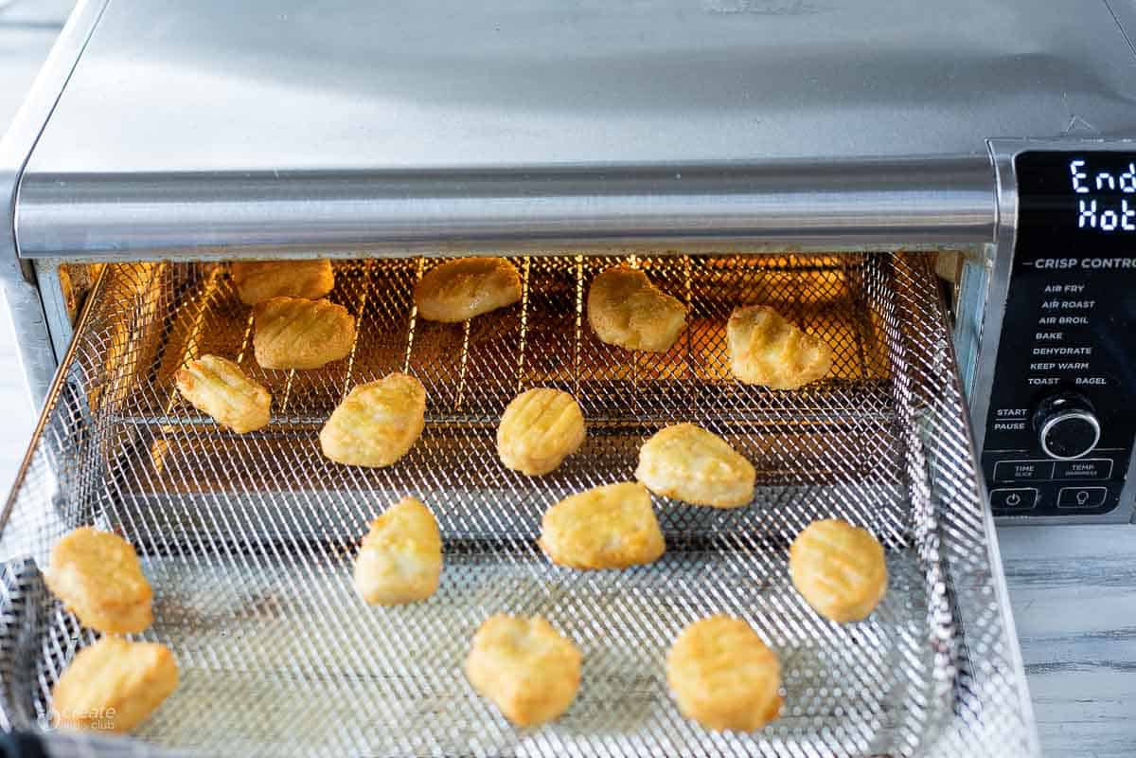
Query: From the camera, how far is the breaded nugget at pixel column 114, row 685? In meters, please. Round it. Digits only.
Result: 0.63
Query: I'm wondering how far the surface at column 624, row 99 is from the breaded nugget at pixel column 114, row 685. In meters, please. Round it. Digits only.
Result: 0.31
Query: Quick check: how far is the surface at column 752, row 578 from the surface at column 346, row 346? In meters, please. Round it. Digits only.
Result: 0.22
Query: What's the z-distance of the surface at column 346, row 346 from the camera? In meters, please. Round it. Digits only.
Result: 0.80
